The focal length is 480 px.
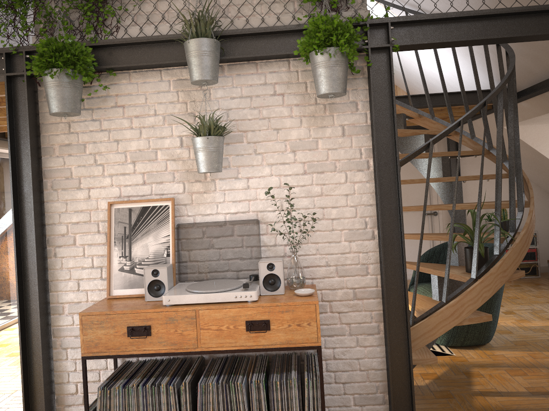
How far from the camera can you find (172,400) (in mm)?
2496

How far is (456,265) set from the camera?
362 centimetres

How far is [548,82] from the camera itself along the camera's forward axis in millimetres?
4514

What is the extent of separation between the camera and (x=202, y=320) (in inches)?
97.3

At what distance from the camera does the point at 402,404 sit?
2.83 meters

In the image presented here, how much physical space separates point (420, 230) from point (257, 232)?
5.23 metres

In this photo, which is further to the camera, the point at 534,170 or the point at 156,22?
the point at 534,170

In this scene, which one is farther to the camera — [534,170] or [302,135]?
[534,170]

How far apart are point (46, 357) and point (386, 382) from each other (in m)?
2.09

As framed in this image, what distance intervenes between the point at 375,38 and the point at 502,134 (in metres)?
1.17

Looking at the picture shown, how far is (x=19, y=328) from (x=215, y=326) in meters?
1.33

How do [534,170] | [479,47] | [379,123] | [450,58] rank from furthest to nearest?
1. [534,170]
2. [450,58]
3. [479,47]
4. [379,123]

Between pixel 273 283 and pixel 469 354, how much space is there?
2.49 m

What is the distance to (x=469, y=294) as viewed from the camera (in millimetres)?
2996

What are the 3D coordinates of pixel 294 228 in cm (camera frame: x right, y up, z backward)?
(12, -27, -291)

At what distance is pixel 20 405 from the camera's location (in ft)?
12.0

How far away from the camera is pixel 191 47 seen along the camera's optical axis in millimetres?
2680

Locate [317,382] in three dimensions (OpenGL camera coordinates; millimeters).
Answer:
(223, -1019, -2453)

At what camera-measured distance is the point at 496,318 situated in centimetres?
431

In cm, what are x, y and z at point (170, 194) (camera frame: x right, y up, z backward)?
(-64, -6, -295)

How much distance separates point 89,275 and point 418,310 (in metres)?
2.20

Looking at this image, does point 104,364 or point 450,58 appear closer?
point 104,364

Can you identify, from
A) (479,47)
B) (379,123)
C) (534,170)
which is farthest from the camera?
(534,170)
